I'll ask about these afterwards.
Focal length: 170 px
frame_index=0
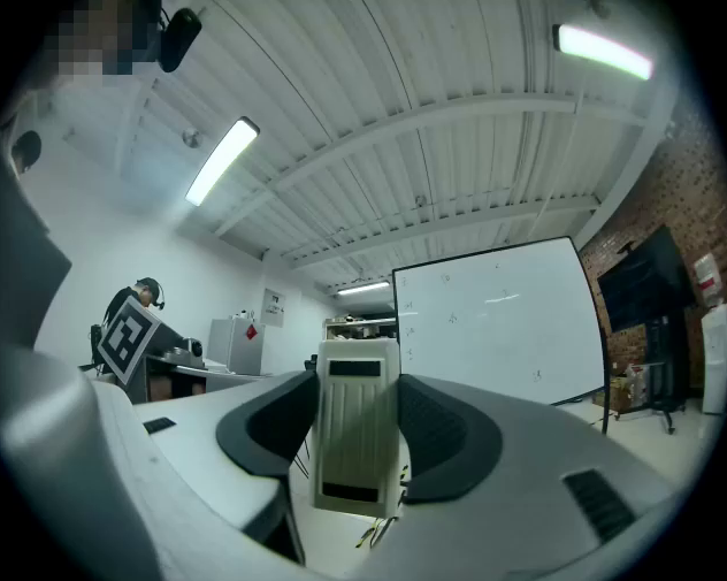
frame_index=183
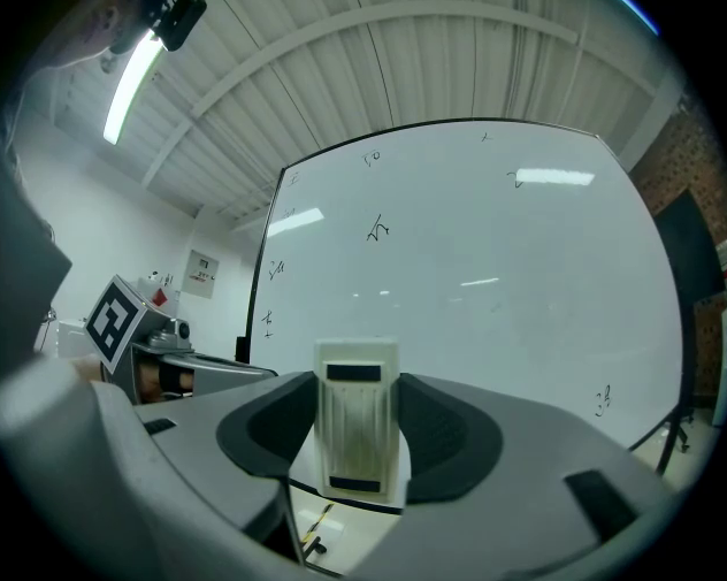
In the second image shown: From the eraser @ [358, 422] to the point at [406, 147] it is 0.52 m.
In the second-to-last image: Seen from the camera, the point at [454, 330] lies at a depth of 0.84 m.
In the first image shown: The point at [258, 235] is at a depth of 2.51 m.
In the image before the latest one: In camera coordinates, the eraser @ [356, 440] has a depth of 0.08 m.
